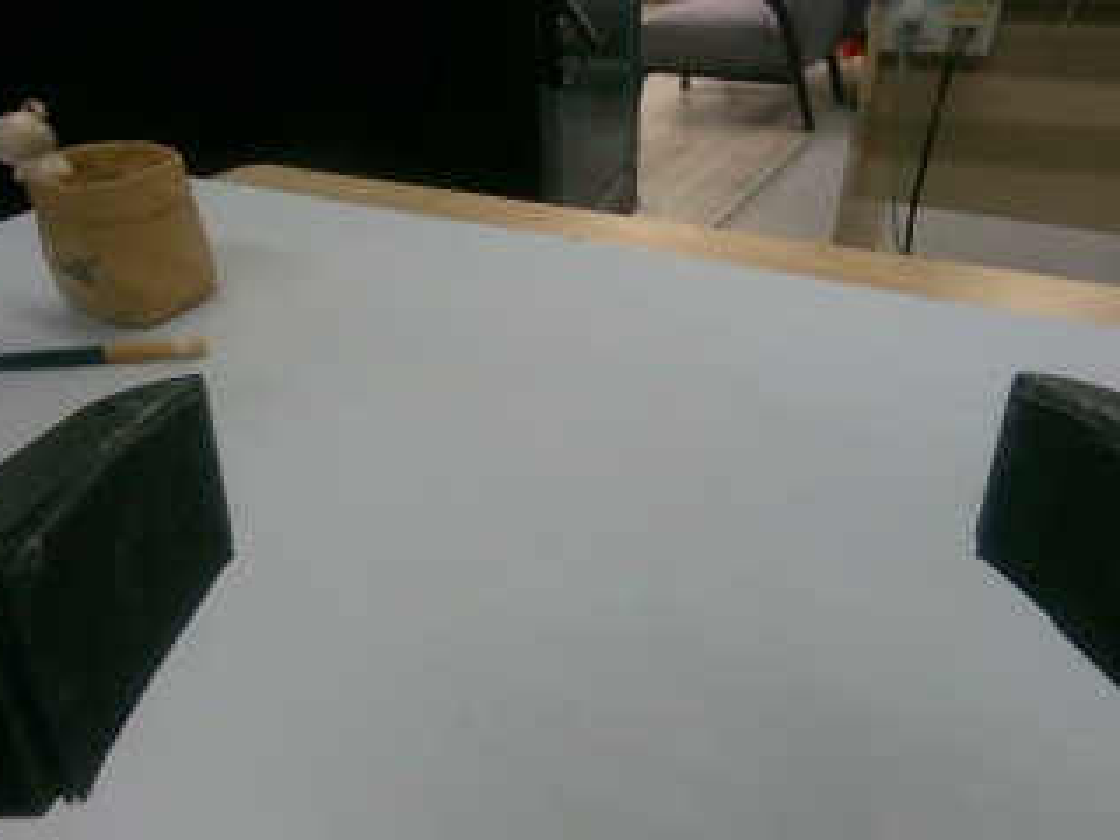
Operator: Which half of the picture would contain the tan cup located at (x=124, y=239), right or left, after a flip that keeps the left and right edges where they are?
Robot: Left.
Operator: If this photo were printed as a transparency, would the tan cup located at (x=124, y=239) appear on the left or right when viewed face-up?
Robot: Left.
